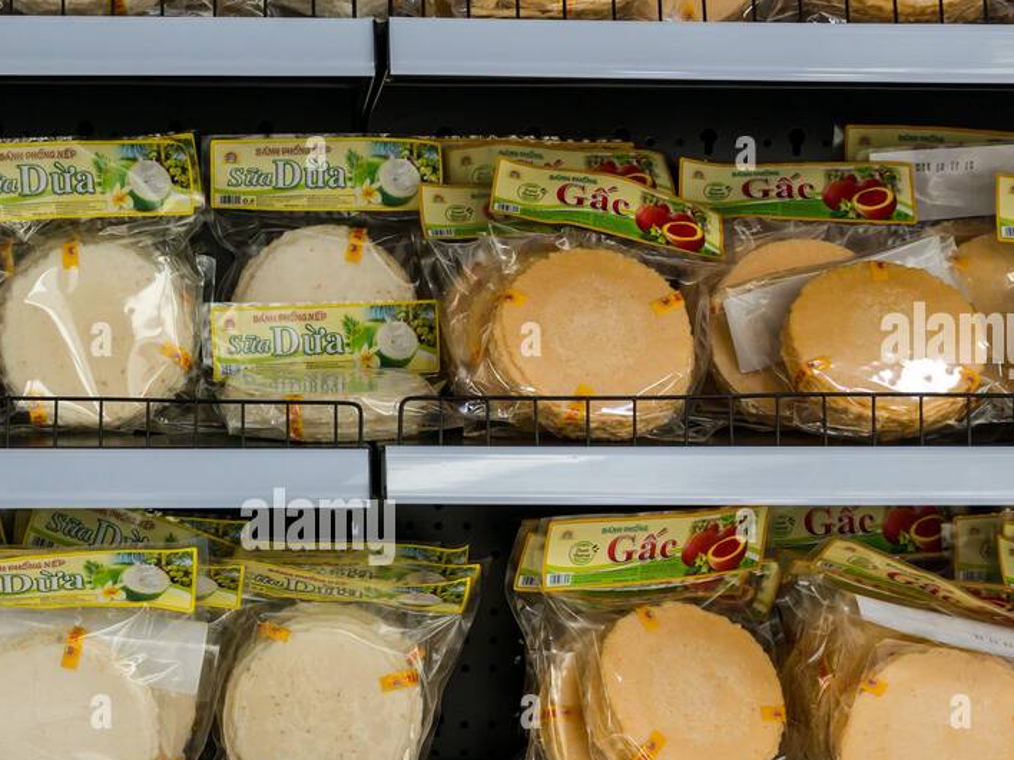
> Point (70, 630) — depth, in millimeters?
1416
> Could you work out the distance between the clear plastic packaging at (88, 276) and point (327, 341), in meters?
0.180
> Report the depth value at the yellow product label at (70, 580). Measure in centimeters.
140.2
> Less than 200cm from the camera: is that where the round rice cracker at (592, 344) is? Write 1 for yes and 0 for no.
1
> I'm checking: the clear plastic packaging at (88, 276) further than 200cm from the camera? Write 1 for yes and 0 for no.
0
